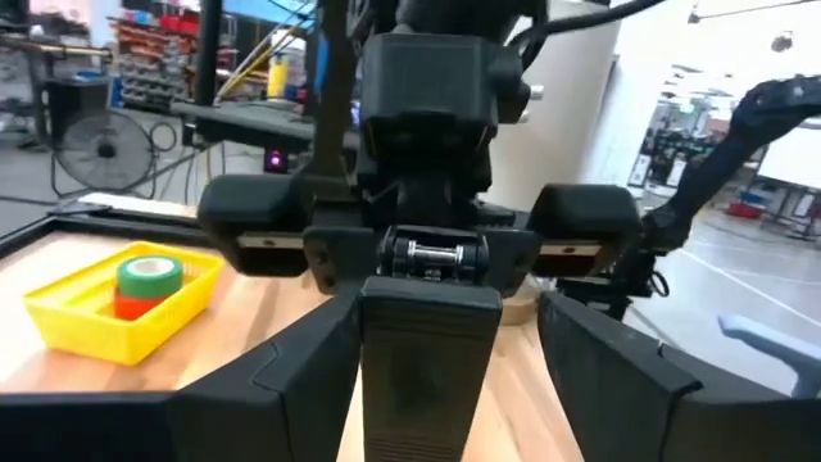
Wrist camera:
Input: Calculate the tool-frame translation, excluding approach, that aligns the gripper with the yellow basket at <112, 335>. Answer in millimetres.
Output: 281 millimetres left; 154 millimetres down
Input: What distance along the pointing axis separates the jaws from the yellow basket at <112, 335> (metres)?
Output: 0.22 metres
